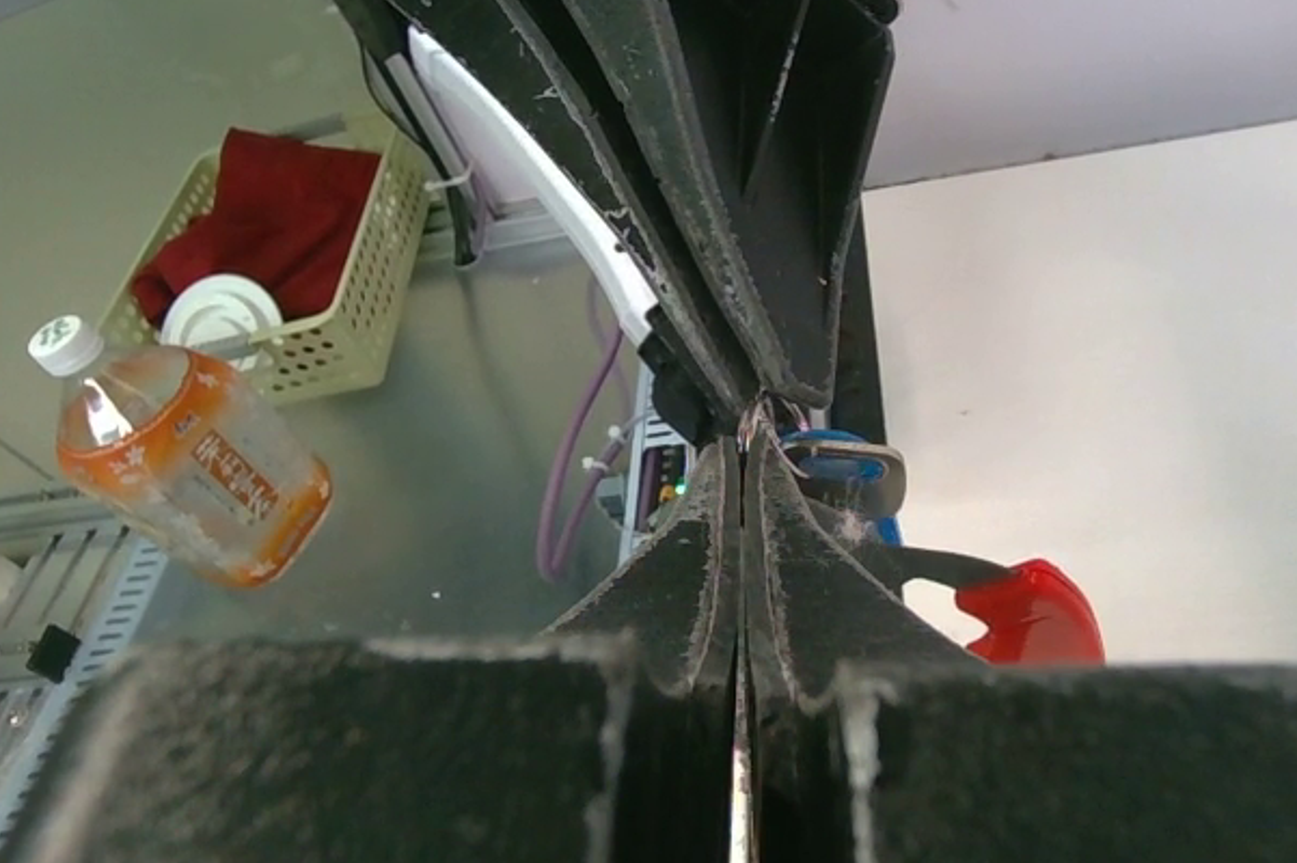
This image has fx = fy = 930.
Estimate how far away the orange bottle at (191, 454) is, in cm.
52.9
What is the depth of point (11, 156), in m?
0.955
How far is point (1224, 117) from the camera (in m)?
0.750
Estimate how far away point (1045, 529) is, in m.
0.515
